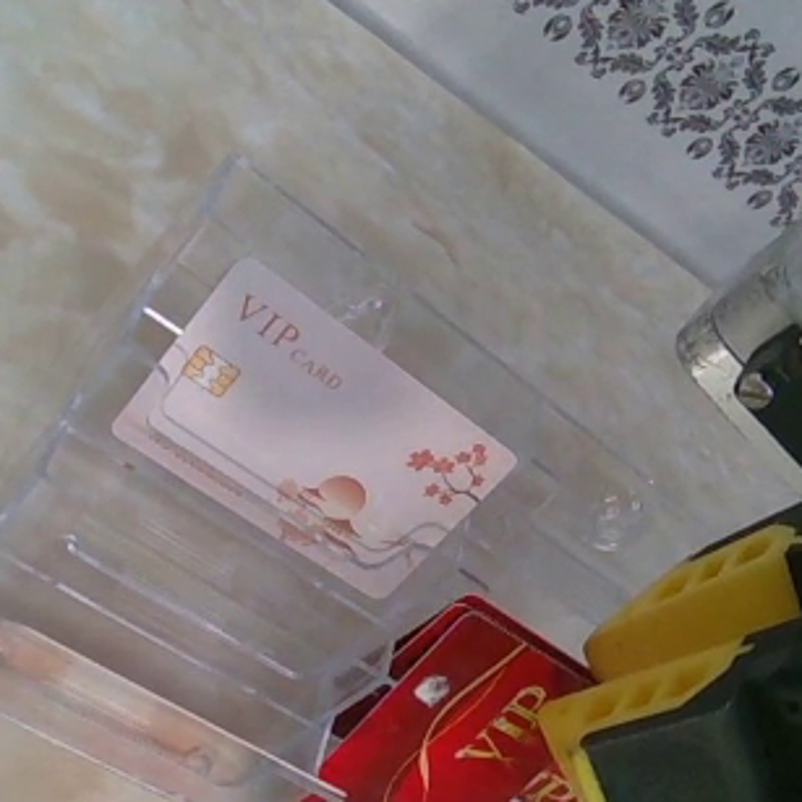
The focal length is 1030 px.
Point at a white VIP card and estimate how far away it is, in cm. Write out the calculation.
Position in the image: (272, 411)
Endpoints: (175, 339), (443, 540)
Size in pixels = √((443 − 175)² + (540 − 339)²) = 335 px
True size ≈ 8.5 cm
Depth = focal length × true size ÷ size in pixels = 1030 × 8.5 ÷ 335 = 26.1 cm
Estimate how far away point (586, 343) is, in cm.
49.9
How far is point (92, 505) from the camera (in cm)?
28.9
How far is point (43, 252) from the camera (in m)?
0.315
